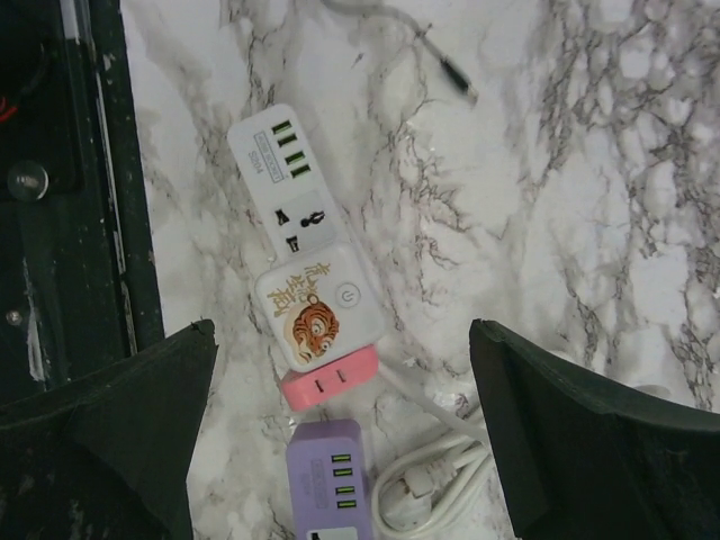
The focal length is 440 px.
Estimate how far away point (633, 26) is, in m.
0.306
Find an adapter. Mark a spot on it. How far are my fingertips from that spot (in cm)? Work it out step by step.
Where the fingertips would meet: at (346, 331), depth ≈ 14.9 cm
Adapter: at (326, 460), depth ≈ 29.1 cm
Ahead = object depth - fingertip depth = 29.1 - 14.9 = 14.2 cm
Right of the fingertips ≈ -1.8 cm
Down from the fingertips ≈ 10.5 cm
Distance = √(ahead² + right² + down²) = √(14.2² + (-1.8)² + 10.5²) = 17.8 cm
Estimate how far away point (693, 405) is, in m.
0.312
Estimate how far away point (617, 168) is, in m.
0.309
